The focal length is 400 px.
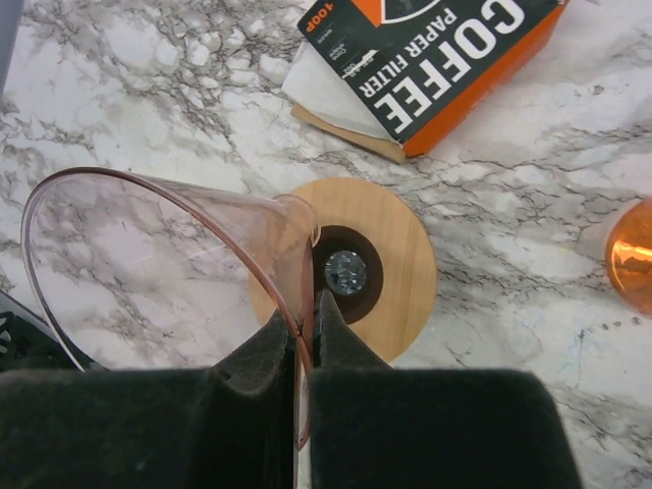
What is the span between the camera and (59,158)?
0.480 meters

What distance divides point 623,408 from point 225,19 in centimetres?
47.6

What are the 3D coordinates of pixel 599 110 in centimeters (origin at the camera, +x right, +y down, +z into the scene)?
(19.4, -9.8, 28.3)

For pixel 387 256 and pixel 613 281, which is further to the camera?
pixel 613 281

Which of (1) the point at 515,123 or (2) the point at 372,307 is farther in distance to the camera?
(1) the point at 515,123

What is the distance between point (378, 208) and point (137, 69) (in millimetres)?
359

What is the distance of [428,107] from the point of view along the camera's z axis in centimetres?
27.6

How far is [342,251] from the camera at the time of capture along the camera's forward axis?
252 mm

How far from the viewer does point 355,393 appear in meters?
0.033

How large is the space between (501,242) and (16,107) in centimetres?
59.7

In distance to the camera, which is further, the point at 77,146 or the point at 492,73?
the point at 77,146

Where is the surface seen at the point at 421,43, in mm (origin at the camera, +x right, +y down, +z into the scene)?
(64, -142, 275)

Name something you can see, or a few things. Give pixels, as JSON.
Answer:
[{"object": "clear pink dripper", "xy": [163, 256]}]

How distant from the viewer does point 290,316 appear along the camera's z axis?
0.372ft

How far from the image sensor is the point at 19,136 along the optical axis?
1.660 feet

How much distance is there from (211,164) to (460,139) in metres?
0.239

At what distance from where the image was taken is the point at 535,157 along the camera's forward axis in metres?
0.299

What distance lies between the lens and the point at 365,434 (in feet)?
0.101
